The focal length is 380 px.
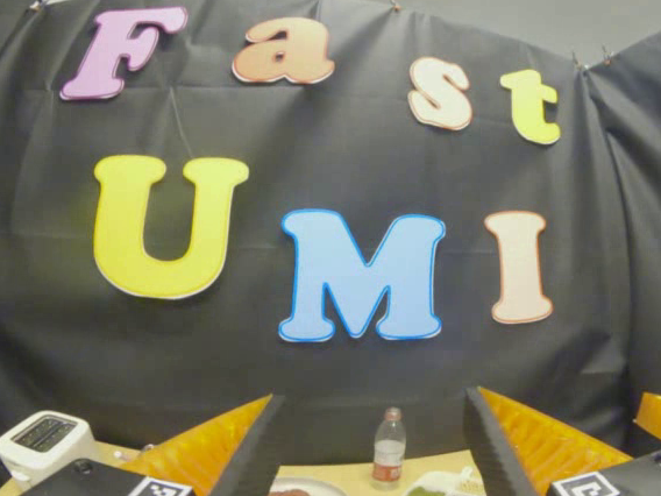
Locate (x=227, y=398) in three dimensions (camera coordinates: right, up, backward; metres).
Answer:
(-0.224, -0.362, -0.713)

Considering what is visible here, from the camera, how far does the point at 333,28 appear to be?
79.3cm

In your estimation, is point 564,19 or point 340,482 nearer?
point 340,482

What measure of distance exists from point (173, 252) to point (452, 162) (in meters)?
0.653

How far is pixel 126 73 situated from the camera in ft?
2.272

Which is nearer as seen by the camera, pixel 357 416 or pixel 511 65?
pixel 357 416

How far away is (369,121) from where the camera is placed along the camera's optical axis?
0.786 meters

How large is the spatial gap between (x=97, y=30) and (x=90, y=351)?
0.887m

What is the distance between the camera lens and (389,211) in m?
0.784

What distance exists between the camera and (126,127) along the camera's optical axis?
69.1cm

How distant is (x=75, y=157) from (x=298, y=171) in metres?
0.514

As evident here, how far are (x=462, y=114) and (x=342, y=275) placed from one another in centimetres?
54.1

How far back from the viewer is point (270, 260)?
73.3 centimetres

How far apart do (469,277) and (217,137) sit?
657 mm

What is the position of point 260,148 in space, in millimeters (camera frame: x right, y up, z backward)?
(-150, 233, -744)

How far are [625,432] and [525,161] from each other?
1037mm

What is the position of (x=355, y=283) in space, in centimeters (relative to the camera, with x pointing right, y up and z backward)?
(5.0, -8.2, -75.1)

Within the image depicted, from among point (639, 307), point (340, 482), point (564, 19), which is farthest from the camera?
point (564, 19)

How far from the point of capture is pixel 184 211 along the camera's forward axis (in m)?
0.713

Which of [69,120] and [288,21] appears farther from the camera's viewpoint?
[288,21]

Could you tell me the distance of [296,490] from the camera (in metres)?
0.591

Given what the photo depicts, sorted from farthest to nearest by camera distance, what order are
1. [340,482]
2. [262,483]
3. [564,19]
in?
[564,19] > [340,482] > [262,483]

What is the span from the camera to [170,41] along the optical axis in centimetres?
71.7
